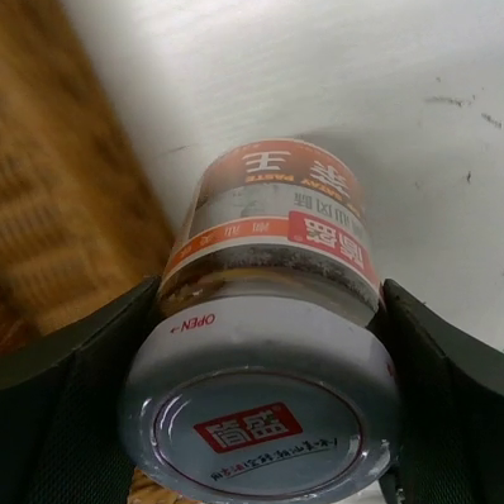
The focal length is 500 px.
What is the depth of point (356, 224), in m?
0.132
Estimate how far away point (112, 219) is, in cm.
17.5
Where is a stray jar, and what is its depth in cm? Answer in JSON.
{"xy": [261, 404], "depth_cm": 8.9}
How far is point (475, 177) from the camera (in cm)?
21.5
